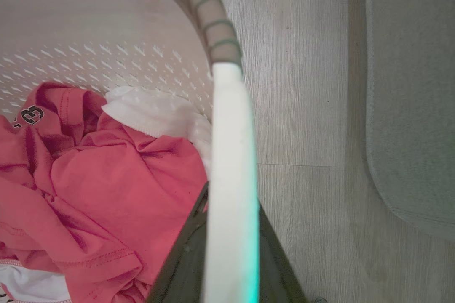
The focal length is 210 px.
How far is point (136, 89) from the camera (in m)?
0.175
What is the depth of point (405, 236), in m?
0.348
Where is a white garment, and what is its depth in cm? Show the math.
Position in the image: (153, 112)
Edges: (156, 137), (181, 97)
Apparent size = sqrt((181 - 156)^2 + (137 - 97)^2) = 47 px
Physical size: about 4.0 cm
Depth = focal length * physical size / apparent size = 210 * 4.0 / 47 = 17.9 cm
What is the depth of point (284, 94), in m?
0.397
